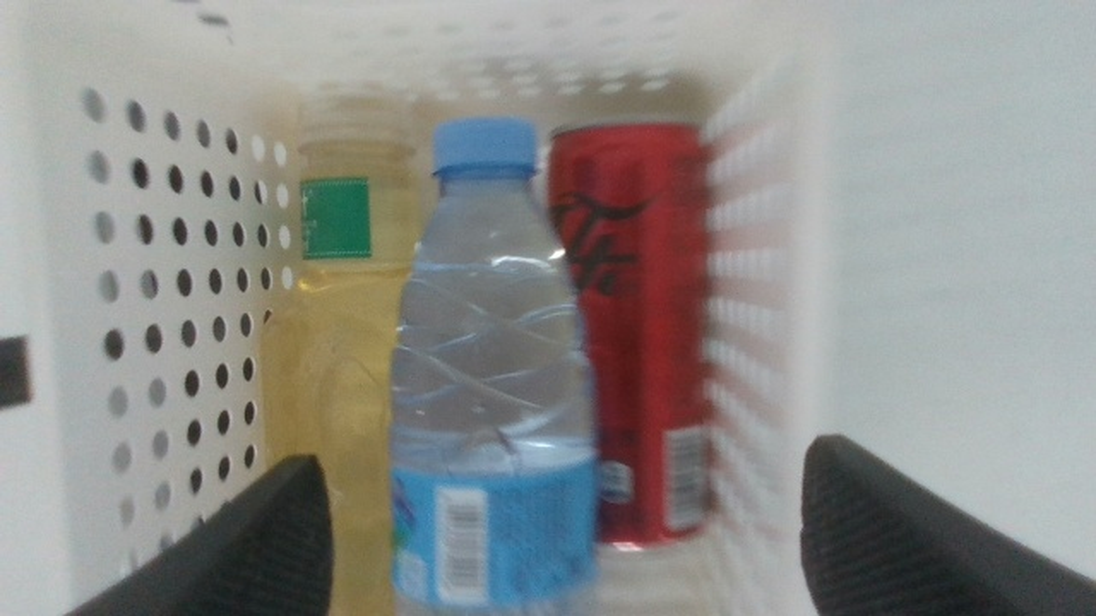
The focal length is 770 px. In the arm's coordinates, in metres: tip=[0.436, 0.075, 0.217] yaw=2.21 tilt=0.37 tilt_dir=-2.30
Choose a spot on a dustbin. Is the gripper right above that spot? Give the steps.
Dustbin: at (172, 308)
Going straight down, the gripper lands at: (591, 414)
Offset right in the image ≈ -0.126 m
Offset up in the image ≈ 0.034 m
Image right, in the arm's axes = (cos(yaw), sin(yaw)) = (cos(2.21), sin(2.21)) = (-0.597, 0.803)
Image up, in the arm's axes = (-sin(yaw), cos(yaw)) = (-0.803, -0.597)
Move = offset right × image right + offset up × image up = -0.126 × (-0.597, 0.803) + 0.034 × (-0.803, -0.597) = (0.048, -0.121) m
Goal = tip + move = (0.436, 0.075) + (0.048, -0.121) = (0.484, -0.046) m
Length of the move = √(0.048² + (-0.121)²) = 0.130 m
Lined up (within 0.02 m)? 0.130 ≥ 0.02, so no
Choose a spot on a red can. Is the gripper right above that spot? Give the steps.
Red can: at (632, 325)
Going straight down, the gripper lands at: (591, 414)
Offset right in the image ≈ 0.013 m
Offset up in the image ≈ 0.024 m
Image right, in the arm's axes = (cos(yaw), sin(yaw)) = (cos(2.21), sin(2.21)) = (-0.597, 0.803)
Image up, in the arm's axes = (-sin(yaw), cos(yaw)) = (-0.803, -0.597)
Move = offset right × image right + offset up × image up = 0.013 × (-0.597, 0.803) + 0.024 × (-0.803, -0.597) = (-0.027, -0.004) m
Goal = tip + move = (0.436, 0.075) + (-0.027, -0.004) = (0.409, 0.071) m
Length of the move = √((-0.027)² + (-0.004)²) = 0.027 m
Lined up (within 0.02 m)? 0.027 ≥ 0.02, so no
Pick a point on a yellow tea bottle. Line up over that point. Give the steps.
Yellow tea bottle: at (351, 343)
Going straight down, the gripper lands at: (591, 414)
Offset right in the image ≈ -0.086 m
Offset up in the image ≈ 0.020 m
Image right, in the arm's axes = (cos(yaw), sin(yaw)) = (cos(2.21), sin(2.21)) = (-0.597, 0.803)
Image up, in the arm's axes = (-sin(yaw), cos(yaw)) = (-0.803, -0.597)
Move = offset right × image right + offset up × image up = -0.086 × (-0.597, 0.803) + 0.020 × (-0.803, -0.597) = (0.035, -0.081) m
Goal = tip + move = (0.436, 0.075) + (0.035, -0.081) = (0.471, -0.006) m
Length of the move = √(0.035² + (-0.081)²) = 0.088 m
Already lined up (within 0.02 m)? 0.088 ≥ 0.02, so no
